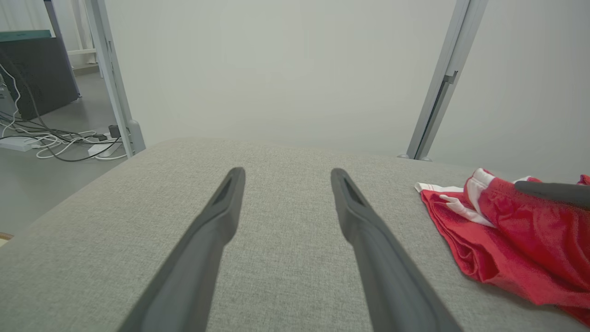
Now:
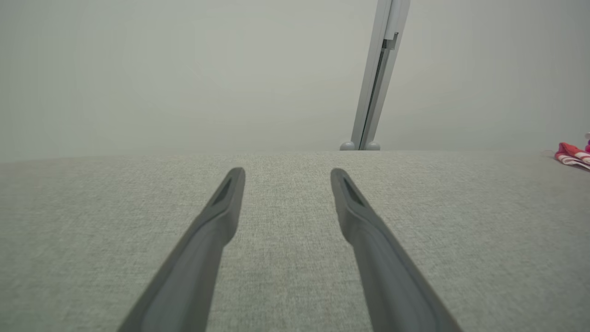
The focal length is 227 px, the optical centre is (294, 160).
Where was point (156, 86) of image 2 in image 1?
[266, 97]
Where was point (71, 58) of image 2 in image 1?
[216, 74]
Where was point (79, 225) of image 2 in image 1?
[263, 170]
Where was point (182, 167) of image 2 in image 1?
[300, 152]
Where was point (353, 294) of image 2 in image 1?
[397, 214]
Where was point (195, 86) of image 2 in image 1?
[292, 99]
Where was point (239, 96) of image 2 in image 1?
[322, 109]
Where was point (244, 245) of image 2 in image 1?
hidden
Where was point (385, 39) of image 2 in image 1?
[446, 75]
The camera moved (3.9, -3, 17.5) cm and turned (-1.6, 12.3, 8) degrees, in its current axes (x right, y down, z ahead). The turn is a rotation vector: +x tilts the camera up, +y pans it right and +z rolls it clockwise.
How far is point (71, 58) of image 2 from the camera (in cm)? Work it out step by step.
Same point in image 1: (216, 74)
Lens distortion: too large to triangulate
Depth ≈ 44.0 cm
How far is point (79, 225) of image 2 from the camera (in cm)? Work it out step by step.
Same point in image 1: (263, 170)
Lens distortion: too large to triangulate
Depth ≈ 16.1 cm
